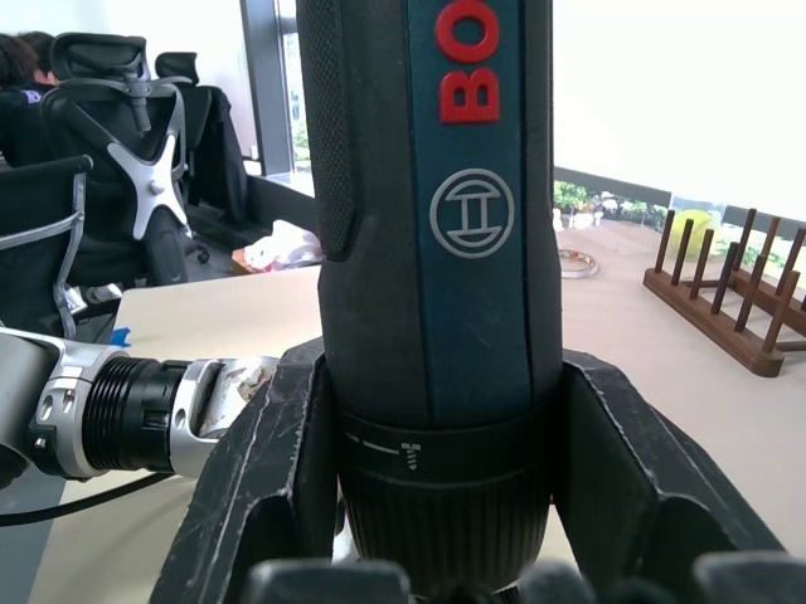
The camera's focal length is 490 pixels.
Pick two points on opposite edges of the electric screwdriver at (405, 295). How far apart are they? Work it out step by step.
Real size ≈ 3.5 cm
Endpoints: (320, 299), (557, 290)
Size in pixels = sqrt((557 - 320)^2 + (299 - 290)^2) = 237 px
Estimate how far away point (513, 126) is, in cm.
6.4
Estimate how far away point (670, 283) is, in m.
0.555
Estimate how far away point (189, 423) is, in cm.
23.0
